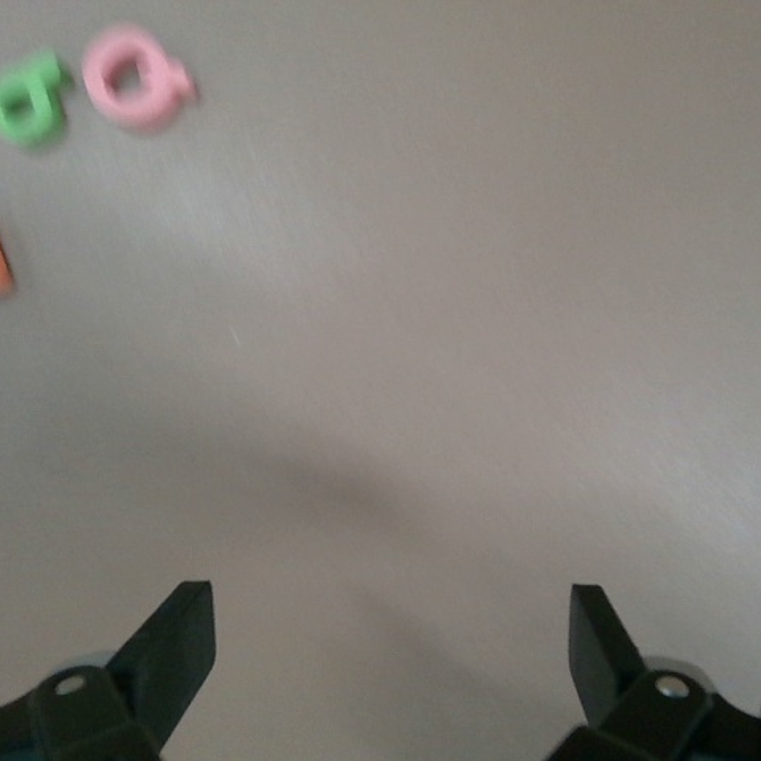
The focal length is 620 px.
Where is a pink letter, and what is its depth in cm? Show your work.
Pixel: (145, 107)
Opposite edges: (93, 40), (172, 119)
Span in the image = √((172 − 93)² + (119 − 40)²) = 112 px
Actual span ≈ 4.3 cm
Distance from the camera = focal length × actual span ÷ span in the image = 620 × 4.3 ÷ 112 = 23.8 cm
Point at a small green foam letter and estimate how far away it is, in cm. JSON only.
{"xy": [21, 102], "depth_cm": 23.4}
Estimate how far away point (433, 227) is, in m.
0.24
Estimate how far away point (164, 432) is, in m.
0.24
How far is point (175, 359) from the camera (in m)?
0.24
